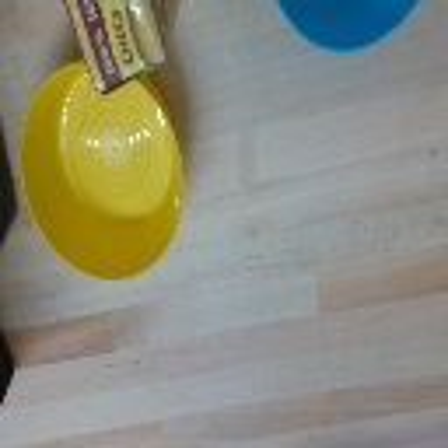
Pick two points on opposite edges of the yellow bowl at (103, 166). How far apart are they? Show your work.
True size ≈ 12.4 cm
Opposite edges: (22, 171), (180, 171)
Size in pixels = 180 − 22 = 158 px
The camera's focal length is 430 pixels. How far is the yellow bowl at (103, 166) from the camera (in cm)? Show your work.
Depth = focal length × true size ÷ size in pixels = 430 × 12.4 ÷ 158 = 33.7 cm
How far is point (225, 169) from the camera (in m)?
0.359
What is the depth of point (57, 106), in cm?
34.3
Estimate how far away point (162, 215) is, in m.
0.365
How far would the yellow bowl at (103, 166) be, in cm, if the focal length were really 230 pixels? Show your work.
Depth = focal length × true size ÷ size in pixels = 230 × 12.4 ÷ 158 = 18.1 cm
